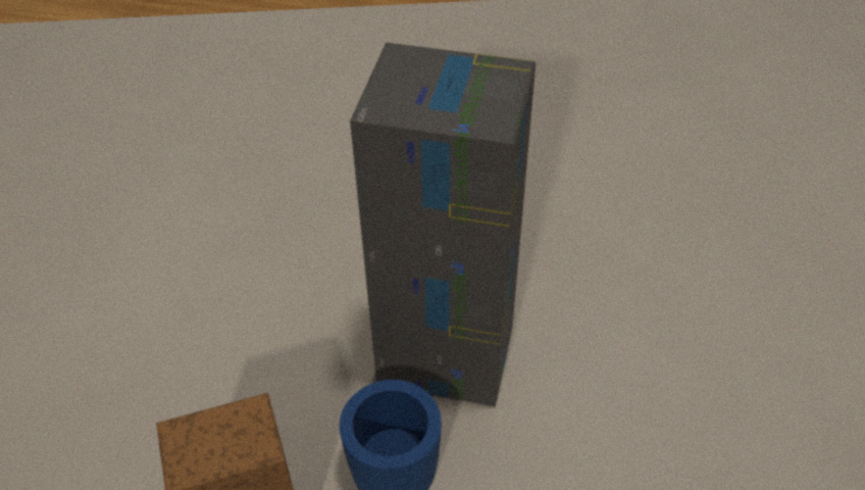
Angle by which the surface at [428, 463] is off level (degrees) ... 87 deg
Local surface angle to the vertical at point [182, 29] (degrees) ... 90 deg
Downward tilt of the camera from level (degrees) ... 47 deg
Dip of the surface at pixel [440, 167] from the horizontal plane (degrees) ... 90 deg
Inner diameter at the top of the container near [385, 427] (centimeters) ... 2 cm
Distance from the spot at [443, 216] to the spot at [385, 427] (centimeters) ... 9 cm
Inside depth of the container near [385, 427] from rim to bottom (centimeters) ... 2 cm
